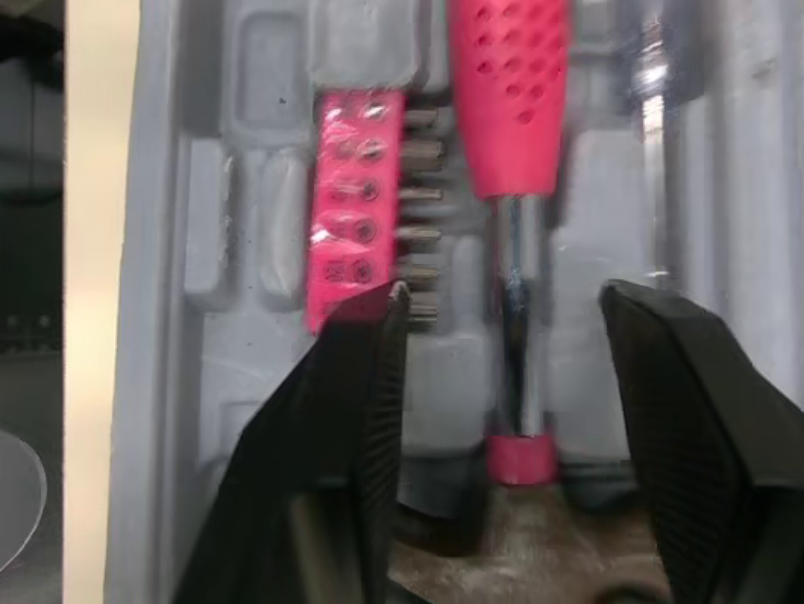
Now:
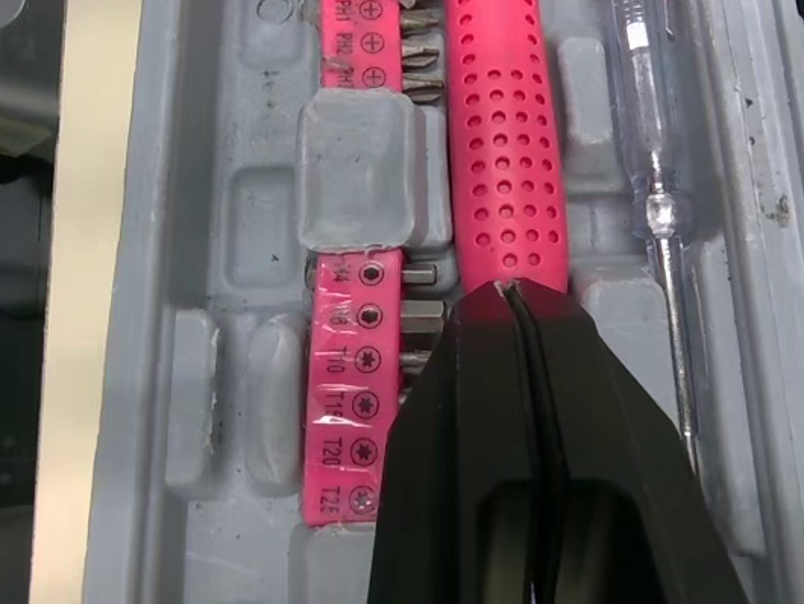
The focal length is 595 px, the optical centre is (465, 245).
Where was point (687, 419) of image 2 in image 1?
[657, 260]
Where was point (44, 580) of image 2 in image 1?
[78, 377]
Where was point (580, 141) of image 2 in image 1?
[583, 0]
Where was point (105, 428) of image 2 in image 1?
[128, 240]
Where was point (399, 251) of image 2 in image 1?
[401, 92]
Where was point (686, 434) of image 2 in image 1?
[655, 273]
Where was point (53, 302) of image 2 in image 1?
[72, 135]
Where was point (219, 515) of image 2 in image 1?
[232, 325]
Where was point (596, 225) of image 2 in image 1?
[591, 86]
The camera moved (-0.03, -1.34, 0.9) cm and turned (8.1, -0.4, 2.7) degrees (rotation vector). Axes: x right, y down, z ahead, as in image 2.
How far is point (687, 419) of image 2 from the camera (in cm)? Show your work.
Match in image 1: (657, 260)
Lens distortion: small
Corrected for the turn = (657, 260) rotated by (-8.1, 0.4, -2.7) degrees = (667, 336)
Parallax in y = 336 - 419 = -83 px
Pixels from centre = 336 - 245 = 91 px
Depth = (focal length * move down - pixels from centre * move ahead) / parallax = (595 * (-1.34) - 91 * 0.9) / (-83) = (-797.3 - 81.9) / (-83) = -879.2 / (-83) = 10.6 cm
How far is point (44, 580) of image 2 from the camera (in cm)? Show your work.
Match in image 1: (78, 377)
Lens distortion: small
Corrected for the turn = (78, 377) rotated by (-8.1, 0.4, -2.7) degrees = (76, 487)
Parallax in y = 487 - 580 = -93 px
Pixels from centre = 487 - 245 = 242 px
Depth = (focal length * move down - pixels from centre * move ahead) / parallax = (595 * (-1.34) - 242 * 0.9) / (-93) = (-797.3 - 217.8) / (-93) = -1015.1 / (-93) = 10.9 cm
